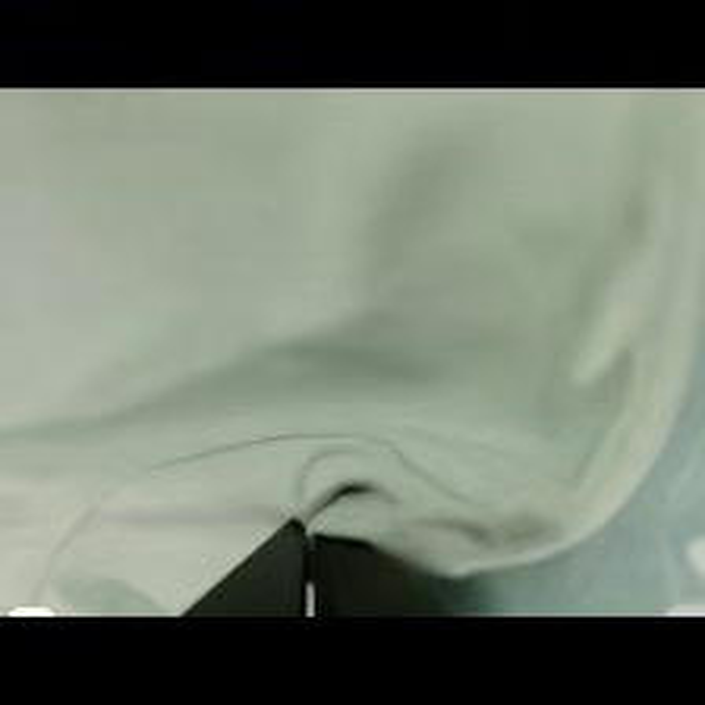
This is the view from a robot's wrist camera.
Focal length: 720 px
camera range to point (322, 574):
0.169 m
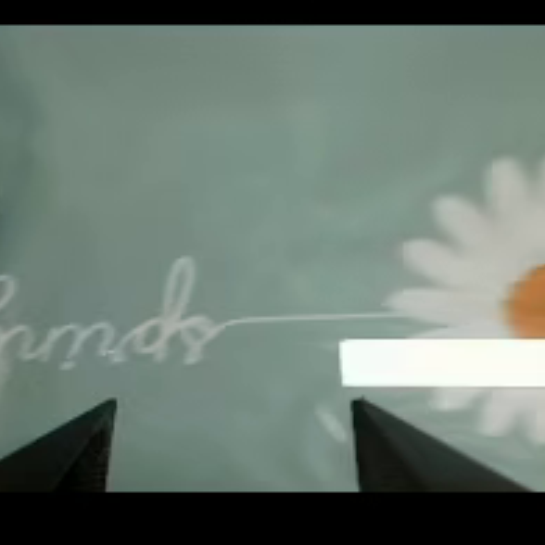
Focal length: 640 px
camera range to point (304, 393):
0.252 m
